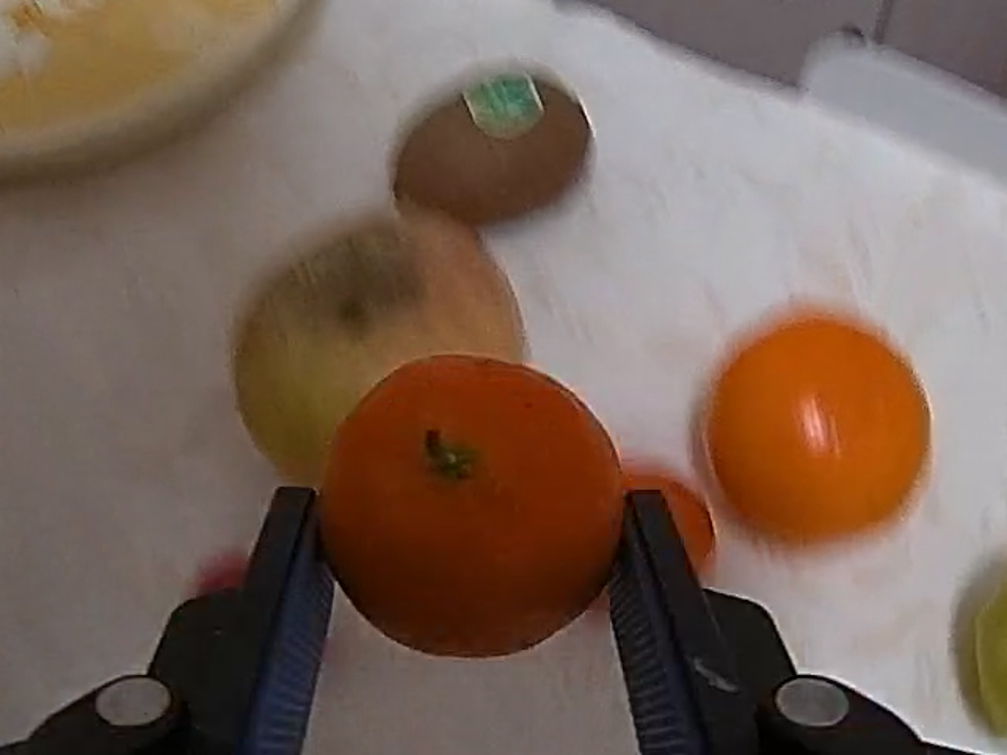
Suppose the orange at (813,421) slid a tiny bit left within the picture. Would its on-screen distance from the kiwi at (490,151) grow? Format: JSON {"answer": "no"}
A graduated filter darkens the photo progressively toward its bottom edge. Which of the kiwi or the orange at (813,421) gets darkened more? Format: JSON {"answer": "the orange"}
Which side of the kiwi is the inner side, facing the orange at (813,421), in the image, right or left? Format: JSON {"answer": "right"}
